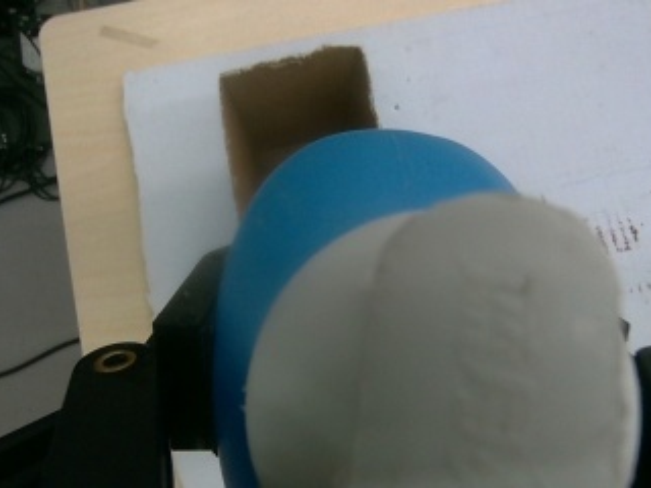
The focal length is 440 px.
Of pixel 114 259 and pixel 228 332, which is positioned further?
pixel 114 259

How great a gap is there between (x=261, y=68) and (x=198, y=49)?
21.0 cm

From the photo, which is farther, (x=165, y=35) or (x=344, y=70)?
(x=165, y=35)

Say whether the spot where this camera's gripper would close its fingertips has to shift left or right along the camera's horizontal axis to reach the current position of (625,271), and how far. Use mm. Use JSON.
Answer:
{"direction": "right", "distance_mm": 285}

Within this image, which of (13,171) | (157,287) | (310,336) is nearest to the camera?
(310,336)

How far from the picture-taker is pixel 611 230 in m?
0.43

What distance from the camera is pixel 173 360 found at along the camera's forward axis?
0.08 metres

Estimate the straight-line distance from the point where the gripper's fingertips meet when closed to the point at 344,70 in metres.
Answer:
0.23

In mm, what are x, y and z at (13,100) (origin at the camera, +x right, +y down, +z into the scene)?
(-810, -372, 1132)

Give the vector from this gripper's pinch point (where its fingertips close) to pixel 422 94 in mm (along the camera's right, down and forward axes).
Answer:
(89, -160, 336)

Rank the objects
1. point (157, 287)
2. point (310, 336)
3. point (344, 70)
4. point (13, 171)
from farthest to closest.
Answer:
1. point (13, 171)
2. point (157, 287)
3. point (344, 70)
4. point (310, 336)

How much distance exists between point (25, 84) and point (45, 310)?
58.9 cm

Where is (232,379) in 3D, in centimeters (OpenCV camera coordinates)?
(-1.7, 2.5, 8.1)

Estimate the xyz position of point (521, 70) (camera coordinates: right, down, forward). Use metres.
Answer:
(0.201, -0.179, 0.452)

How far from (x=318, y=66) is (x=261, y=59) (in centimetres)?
18.3

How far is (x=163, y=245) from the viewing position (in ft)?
1.42

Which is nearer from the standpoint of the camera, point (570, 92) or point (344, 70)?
point (344, 70)

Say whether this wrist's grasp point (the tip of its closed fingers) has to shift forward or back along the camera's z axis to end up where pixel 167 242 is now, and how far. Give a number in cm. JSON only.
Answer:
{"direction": "forward", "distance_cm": 32.0}

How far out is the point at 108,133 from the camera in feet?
1.47

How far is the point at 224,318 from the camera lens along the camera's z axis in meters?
0.09

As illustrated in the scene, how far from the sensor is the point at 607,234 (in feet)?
1.43

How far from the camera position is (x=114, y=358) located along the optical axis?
0.08 metres

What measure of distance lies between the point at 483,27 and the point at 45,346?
3.821 feet

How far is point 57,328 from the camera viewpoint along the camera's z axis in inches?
42.79

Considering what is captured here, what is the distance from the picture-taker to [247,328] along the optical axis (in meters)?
0.08

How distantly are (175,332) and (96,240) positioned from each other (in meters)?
0.41

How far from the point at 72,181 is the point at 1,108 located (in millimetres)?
946
